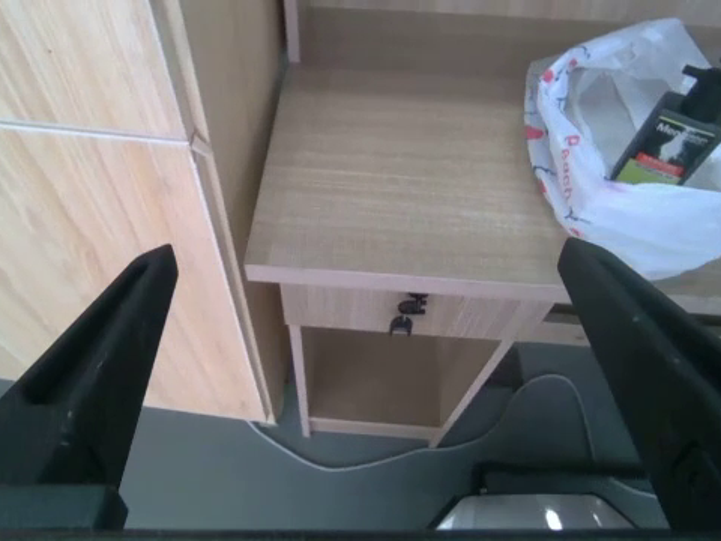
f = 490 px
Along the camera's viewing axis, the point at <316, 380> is 102 centimetres out.
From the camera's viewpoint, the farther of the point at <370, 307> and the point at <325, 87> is the point at <325, 87>.
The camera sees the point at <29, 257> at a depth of 57 centimetres.
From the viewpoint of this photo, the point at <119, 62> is 34 centimetres away.
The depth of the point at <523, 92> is 65 centimetres.
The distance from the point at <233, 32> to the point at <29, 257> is 37 centimetres.
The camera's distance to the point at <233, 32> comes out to 45 centimetres.
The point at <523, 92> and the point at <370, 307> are 35 centimetres apart.
